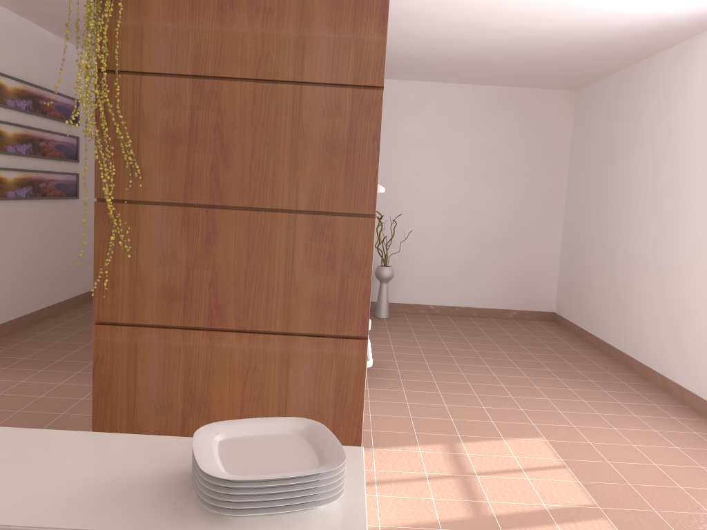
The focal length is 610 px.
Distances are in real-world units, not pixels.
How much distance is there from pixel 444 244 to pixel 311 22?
4.97 metres

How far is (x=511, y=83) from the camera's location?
635cm

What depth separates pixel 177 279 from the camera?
1981 millimetres

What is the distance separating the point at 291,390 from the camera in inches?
79.7

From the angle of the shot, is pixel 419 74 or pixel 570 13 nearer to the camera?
pixel 570 13

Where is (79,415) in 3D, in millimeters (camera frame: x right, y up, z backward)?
(-1469, -809, -3285)

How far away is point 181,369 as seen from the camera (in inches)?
79.3

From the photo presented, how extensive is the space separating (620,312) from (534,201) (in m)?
1.86

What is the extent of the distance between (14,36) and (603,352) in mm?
5513

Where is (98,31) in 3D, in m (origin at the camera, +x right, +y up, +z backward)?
(-0.76, 0.69, -1.82)

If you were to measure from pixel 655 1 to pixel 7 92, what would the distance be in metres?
4.56

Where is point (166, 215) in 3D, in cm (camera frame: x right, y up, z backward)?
(-60, 16, -196)

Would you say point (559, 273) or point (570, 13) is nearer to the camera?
point (570, 13)

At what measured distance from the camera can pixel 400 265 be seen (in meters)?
6.73

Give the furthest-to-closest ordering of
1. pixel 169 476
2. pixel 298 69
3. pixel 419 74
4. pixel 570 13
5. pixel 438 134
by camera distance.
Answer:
pixel 438 134
pixel 419 74
pixel 570 13
pixel 298 69
pixel 169 476

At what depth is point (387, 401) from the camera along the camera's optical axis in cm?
381

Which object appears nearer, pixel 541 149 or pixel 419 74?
pixel 419 74

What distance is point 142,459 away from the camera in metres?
1.04

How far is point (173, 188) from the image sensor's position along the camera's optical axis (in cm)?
195

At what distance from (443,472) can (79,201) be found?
186 inches

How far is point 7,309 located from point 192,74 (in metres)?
3.83

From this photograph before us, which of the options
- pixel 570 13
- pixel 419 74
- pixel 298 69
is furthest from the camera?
pixel 419 74

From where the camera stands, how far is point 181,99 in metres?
1.91
